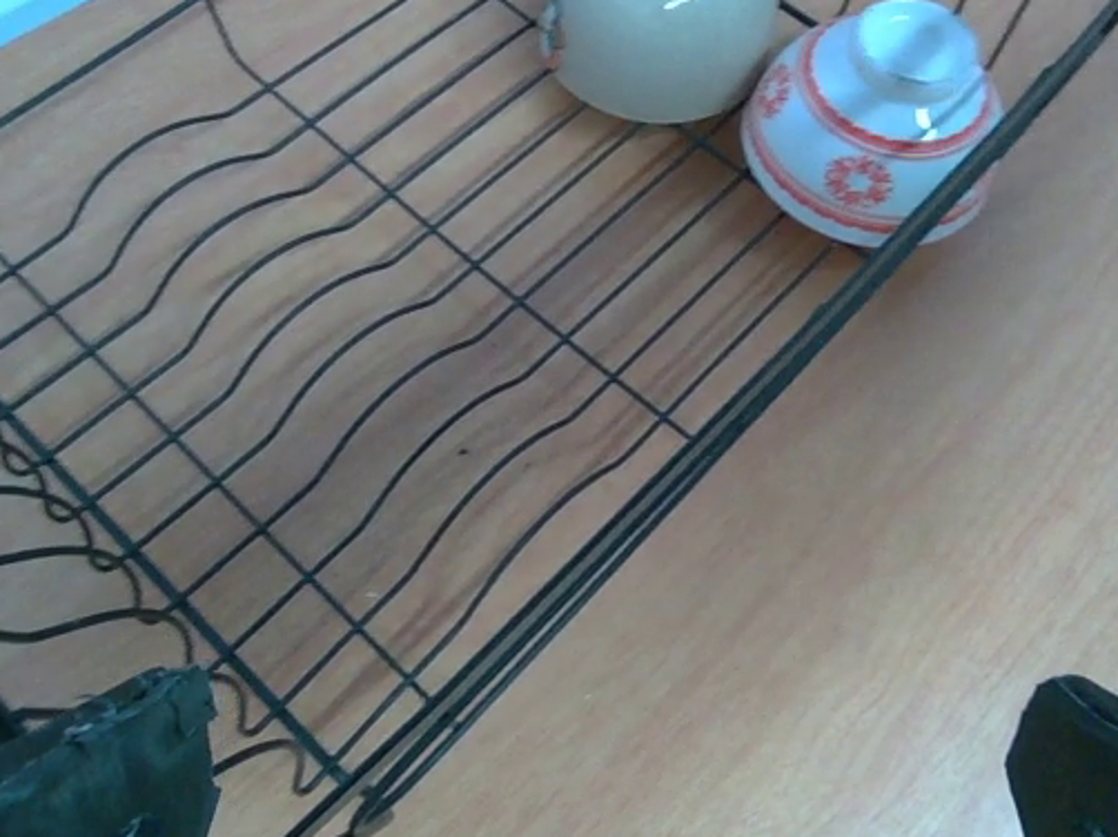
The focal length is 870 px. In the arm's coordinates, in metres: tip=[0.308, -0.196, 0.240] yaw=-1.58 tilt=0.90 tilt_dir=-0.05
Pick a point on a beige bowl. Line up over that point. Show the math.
Beige bowl: pixel (660, 1)
Where the gripper would land: (575, 795)
Offset right in the picture ≈ 0.023 m
Offset up in the picture ≈ 0.301 m
Picture right, in the arm's axes = (cos(yaw), sin(yaw)) = (cos(-1.58), sin(-1.58)) = (-0.009, -1.000)
Picture up, in the arm's axes = (-sin(yaw), cos(yaw)) = (1.000, -0.009)
Move = offset right * picture right + offset up * picture up = 0.023 * (-0.009, -1.000) + 0.301 * (1.000, -0.009) = (0.301, -0.026) m
New position = tip + move = (0.308, -0.196) + (0.301, -0.026) = (0.609, -0.222) m
Distance to move = sqrt(0.301^2 + (-0.026)^2) = 0.302 m
Lined up before moving (within 0.02 m)? 0.302 >= 0.02, so no
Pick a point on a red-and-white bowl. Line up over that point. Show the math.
Red-and-white bowl: pixel (871, 121)
Where the gripper would land: (575, 795)
Offset right in the picture ≈ 0.107 m
Offset up in the picture ≈ 0.242 m
Picture right, in the arm's axes = (cos(yaw), sin(yaw)) = (cos(-1.58), sin(-1.58)) = (-0.009, -1.000)
Picture up, in the arm's axes = (-sin(yaw), cos(yaw)) = (1.000, -0.009)
Move = offset right * picture right + offset up * picture up = 0.107 * (-0.009, -1.000) + 0.242 * (1.000, -0.009) = (0.241, -0.109) m
New position = tip + move = (0.308, -0.196) + (0.241, -0.109) = (0.549, -0.305) m
Distance to move = sqrt(0.241^2 + (-0.109)^2) = 0.265 m
Lined up before moving (within 0.02 m)? 0.265 >= 0.02, so no
